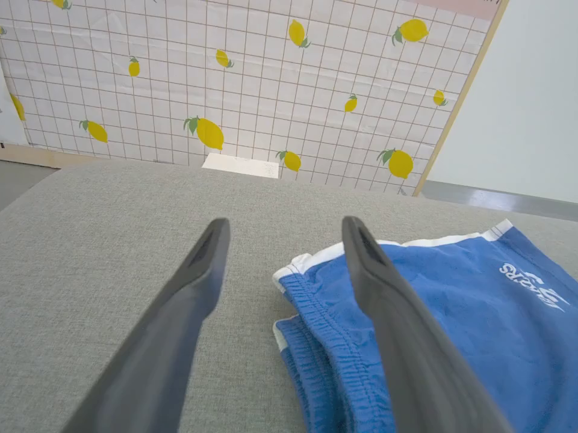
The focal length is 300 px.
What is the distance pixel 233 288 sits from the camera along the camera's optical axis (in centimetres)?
23.5

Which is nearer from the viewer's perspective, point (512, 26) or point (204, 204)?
point (204, 204)

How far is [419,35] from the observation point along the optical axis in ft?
2.345

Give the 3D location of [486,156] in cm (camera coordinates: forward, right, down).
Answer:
(109.7, 72.3, -22.3)

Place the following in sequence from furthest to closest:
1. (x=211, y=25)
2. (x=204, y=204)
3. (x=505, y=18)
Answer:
(x=505, y=18), (x=211, y=25), (x=204, y=204)

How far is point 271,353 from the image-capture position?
19.7 cm

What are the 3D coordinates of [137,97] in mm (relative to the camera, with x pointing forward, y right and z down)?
(783, -422, -334)

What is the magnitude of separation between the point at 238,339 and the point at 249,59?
727 mm

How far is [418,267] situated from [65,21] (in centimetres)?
93.8

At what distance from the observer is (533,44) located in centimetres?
87.8

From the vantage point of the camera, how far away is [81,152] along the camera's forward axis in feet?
2.894

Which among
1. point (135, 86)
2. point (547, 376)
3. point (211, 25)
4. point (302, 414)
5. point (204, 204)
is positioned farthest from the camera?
point (135, 86)

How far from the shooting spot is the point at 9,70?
724mm

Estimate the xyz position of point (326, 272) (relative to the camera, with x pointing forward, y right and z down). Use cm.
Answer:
(22.2, 2.7, 4.1)

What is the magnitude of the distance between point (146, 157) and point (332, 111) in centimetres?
58.2

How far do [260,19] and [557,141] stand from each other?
112.4cm

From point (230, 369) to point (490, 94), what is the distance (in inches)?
45.52

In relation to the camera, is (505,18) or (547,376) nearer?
(547,376)

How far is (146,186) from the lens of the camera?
0.340 metres

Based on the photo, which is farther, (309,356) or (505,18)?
(505,18)

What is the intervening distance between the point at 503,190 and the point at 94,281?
1402 mm

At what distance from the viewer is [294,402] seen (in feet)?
0.578

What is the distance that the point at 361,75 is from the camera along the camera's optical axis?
0.766 meters
